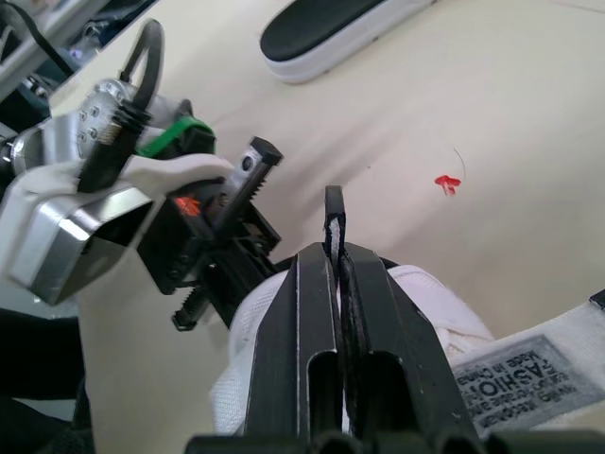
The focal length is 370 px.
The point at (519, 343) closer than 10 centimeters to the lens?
yes
